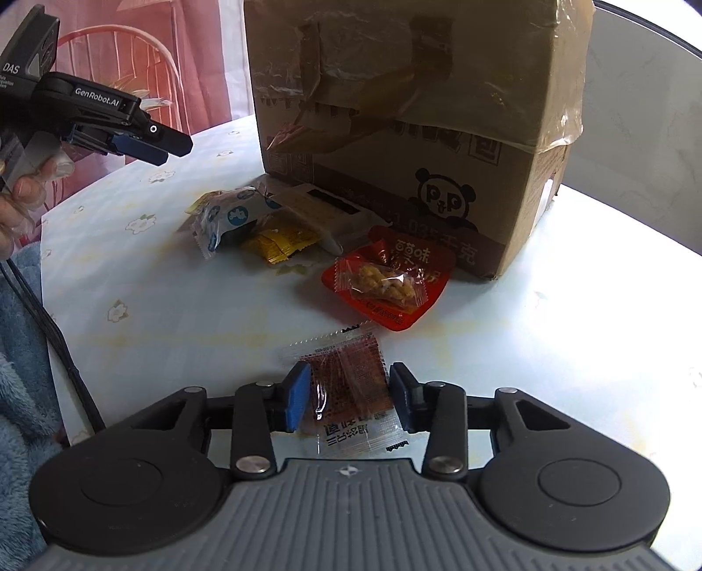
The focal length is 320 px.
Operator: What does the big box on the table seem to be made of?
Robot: Brown cardboard
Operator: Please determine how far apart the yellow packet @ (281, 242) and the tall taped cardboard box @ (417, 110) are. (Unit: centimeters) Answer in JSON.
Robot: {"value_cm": 13.4}
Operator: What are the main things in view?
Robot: A cardboard box, several small packets, a tablecloth, grippers and a chair
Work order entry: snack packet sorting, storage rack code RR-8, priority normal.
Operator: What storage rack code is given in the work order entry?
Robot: RR-8
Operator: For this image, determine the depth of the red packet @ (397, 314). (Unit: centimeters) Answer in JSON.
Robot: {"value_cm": 19.3}
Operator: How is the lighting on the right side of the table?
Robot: It is very bright there, with the white surface looking washed out.
